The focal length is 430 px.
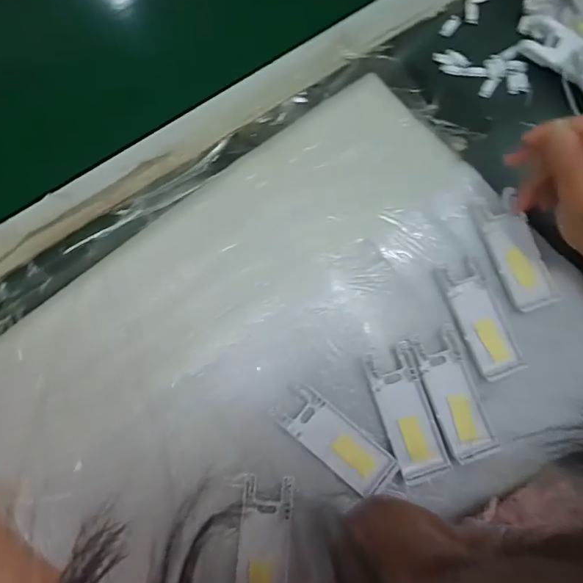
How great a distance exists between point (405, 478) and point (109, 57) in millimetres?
771

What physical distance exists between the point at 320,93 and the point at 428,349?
9.92 inches

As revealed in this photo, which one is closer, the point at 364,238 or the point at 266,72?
the point at 364,238

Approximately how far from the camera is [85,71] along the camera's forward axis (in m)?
0.712

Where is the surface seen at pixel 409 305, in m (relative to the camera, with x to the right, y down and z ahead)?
(0.101, 0.012, 0.369)

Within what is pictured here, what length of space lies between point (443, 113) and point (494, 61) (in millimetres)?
78

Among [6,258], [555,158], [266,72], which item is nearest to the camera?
[555,158]

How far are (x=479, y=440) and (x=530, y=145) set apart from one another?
23.5cm

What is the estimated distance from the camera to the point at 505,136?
16.10 inches

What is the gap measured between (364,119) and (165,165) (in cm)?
18.7

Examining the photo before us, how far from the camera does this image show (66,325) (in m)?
0.363

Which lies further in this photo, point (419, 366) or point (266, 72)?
point (266, 72)

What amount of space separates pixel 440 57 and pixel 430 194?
0.491ft

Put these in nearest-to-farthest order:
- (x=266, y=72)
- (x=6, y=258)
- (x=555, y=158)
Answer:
(x=555, y=158), (x=6, y=258), (x=266, y=72)

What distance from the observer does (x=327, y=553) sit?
0.325m

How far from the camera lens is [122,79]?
0.745 metres

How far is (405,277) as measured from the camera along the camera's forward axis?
0.373 meters

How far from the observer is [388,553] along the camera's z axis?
12.67 inches

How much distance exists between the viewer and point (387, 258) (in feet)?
1.238

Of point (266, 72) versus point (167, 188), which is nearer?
point (167, 188)

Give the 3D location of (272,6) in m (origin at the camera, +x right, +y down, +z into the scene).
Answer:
(-0.033, -0.481, 0.728)

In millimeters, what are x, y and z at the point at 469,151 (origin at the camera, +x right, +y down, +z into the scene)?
(167, -131, 404)

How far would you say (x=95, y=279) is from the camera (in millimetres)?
369
